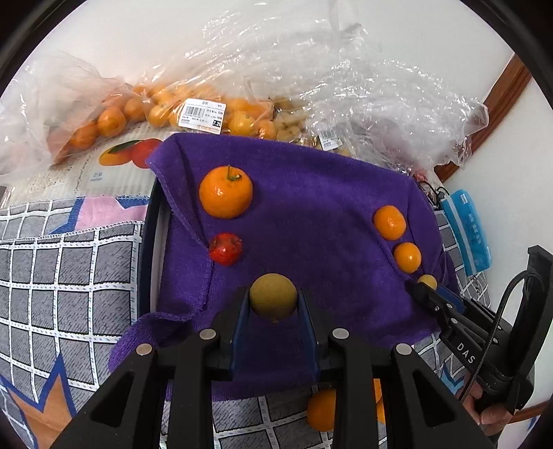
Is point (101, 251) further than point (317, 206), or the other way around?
point (317, 206)

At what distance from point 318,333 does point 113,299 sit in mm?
138

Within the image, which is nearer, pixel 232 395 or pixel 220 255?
pixel 232 395

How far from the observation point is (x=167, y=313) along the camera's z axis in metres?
0.113

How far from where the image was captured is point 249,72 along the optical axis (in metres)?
0.192

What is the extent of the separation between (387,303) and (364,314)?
0.035m

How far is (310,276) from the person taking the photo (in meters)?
0.176

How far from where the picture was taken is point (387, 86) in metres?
0.181

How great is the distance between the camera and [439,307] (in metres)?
0.141

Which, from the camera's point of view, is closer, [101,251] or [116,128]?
[101,251]

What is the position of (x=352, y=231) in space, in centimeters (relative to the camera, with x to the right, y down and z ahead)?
(8.4, -0.9, 21.4)

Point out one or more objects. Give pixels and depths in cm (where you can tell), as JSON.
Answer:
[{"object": "purple towel", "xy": [311, 214], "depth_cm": 20.7}, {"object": "checked cloth", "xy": [69, 276]}, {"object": "yellow-green round fruit", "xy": [273, 296], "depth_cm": 10.9}, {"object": "small red fruit", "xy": [225, 248], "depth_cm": 14.5}]

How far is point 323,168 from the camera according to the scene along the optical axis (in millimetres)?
223

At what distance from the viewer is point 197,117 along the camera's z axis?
0.660ft

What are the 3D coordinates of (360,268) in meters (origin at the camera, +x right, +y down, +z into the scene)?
(0.086, 0.028, 0.195)

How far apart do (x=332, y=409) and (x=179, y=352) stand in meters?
0.118

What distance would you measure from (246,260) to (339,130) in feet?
0.643

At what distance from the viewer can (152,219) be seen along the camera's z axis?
5.18 inches
